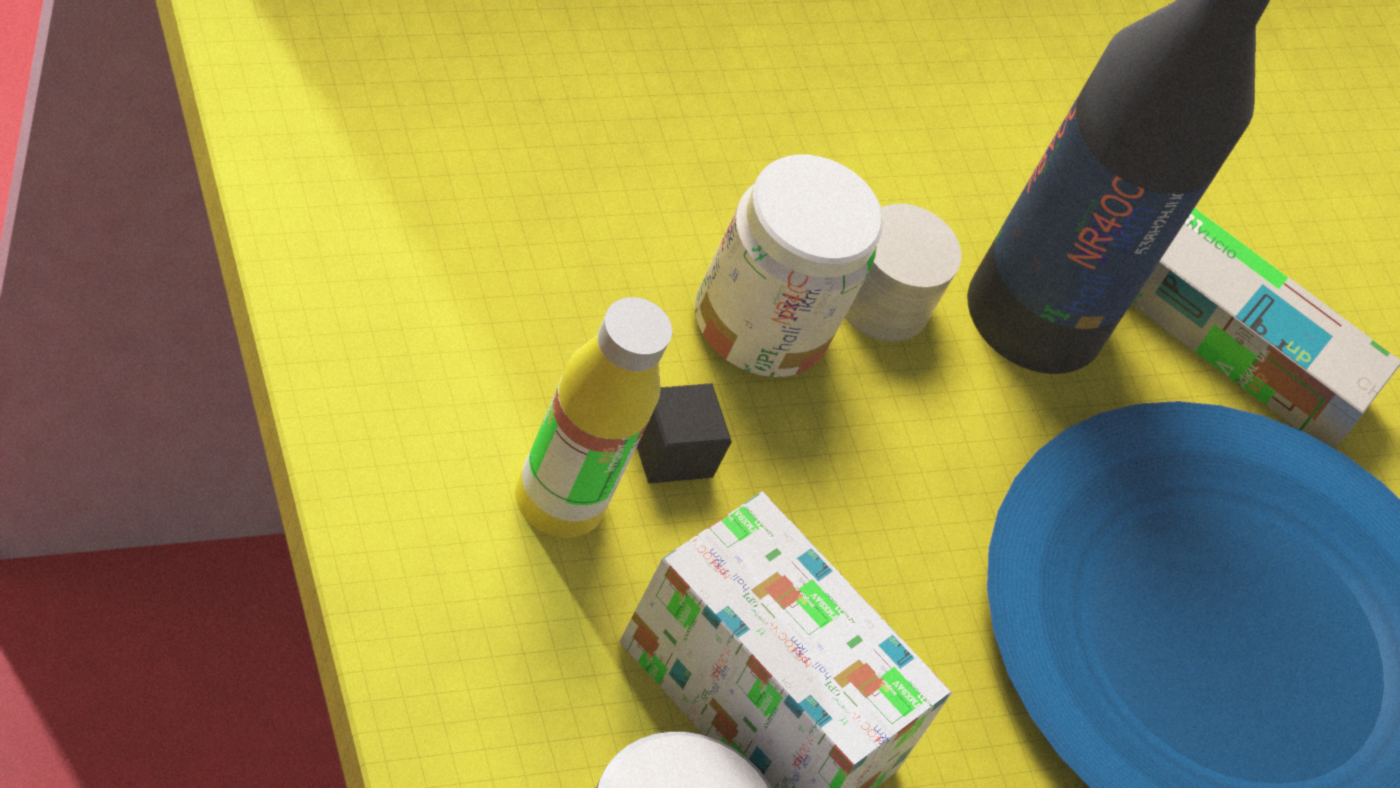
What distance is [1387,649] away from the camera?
1.563 metres

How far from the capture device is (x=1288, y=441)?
1611 millimetres

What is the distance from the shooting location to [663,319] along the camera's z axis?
4.523 ft

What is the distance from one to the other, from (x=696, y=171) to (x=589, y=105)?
6.5cm

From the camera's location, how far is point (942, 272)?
1566mm

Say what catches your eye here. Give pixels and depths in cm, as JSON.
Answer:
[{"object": "box", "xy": [1265, 331], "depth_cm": 161.6}, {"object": "bottle", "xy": [594, 421], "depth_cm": 139.6}]

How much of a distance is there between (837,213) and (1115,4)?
1.161 ft

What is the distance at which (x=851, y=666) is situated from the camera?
1.383 meters

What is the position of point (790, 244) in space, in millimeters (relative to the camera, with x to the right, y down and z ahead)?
(42, -70, 1481)

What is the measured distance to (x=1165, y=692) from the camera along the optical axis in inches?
59.51

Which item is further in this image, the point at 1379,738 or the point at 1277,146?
the point at 1277,146

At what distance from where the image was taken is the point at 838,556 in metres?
1.508

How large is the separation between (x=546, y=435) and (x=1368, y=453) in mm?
467

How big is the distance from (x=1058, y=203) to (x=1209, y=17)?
13.5 cm

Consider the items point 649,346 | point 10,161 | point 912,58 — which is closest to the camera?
point 649,346

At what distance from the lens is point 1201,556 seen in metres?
1.565

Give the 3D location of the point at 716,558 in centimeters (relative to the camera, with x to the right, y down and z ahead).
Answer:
(0.7, 7.2, 139.6)

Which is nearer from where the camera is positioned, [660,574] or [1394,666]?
[660,574]
